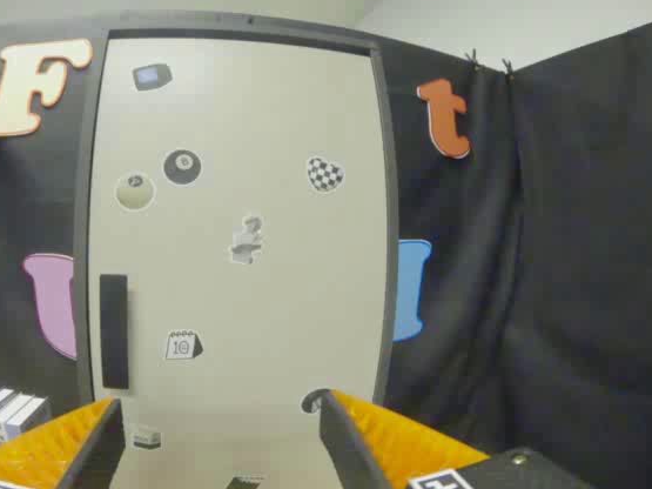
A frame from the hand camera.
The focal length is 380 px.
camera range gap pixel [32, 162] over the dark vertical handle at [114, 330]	32.8 centimetres
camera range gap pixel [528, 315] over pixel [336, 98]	54.6 centimetres
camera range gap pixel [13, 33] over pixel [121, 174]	27.6 centimetres
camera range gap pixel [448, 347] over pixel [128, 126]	63.2 centimetres
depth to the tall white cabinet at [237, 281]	40.4 centimetres
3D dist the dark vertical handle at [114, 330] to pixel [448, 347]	88.8 centimetres
